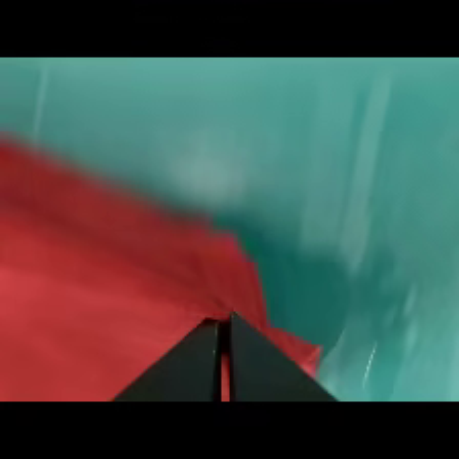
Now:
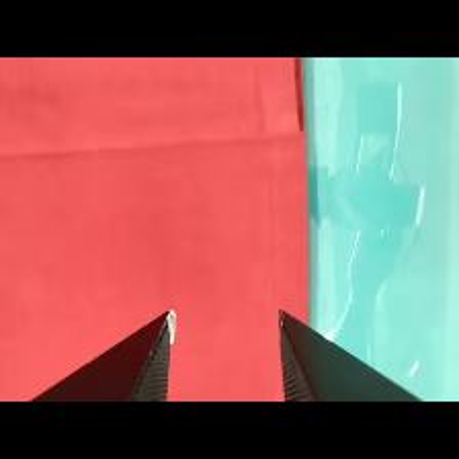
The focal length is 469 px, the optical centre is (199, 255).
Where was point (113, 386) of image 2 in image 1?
on the gripper
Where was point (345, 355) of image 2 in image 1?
on the gripper
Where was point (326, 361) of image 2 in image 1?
on the gripper
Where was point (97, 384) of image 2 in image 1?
on the gripper
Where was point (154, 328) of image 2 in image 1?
on the gripper
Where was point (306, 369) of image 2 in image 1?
on the gripper
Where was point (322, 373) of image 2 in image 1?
on the gripper
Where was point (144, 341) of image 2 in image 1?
on the gripper
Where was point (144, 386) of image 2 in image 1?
on the gripper
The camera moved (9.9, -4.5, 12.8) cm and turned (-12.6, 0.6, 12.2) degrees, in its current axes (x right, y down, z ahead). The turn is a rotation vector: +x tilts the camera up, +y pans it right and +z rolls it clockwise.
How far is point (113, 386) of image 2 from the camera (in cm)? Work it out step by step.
In image 1: it moves with the camera, so can't triangulate
Depth: about 11.0 cm
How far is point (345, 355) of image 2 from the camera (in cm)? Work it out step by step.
In image 1: it moves with the camera, so can't triangulate
Depth: about 12.5 cm
